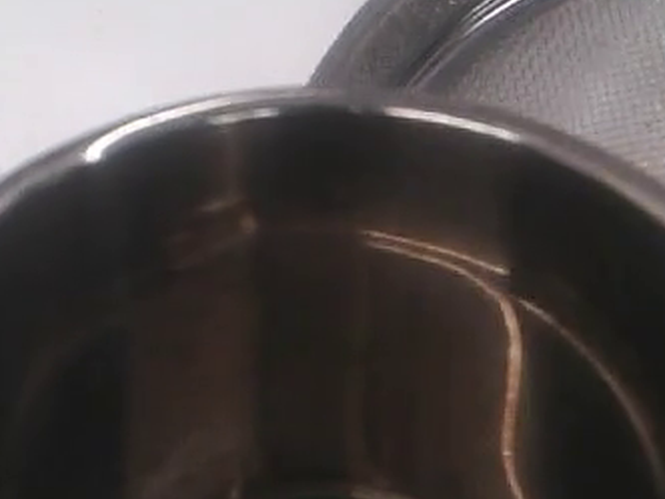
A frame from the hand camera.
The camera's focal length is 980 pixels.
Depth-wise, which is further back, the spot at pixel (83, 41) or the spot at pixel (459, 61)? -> spot at pixel (83, 41)
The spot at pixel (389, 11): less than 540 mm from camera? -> Yes.
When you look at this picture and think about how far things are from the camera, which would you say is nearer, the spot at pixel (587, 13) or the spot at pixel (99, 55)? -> spot at pixel (587, 13)
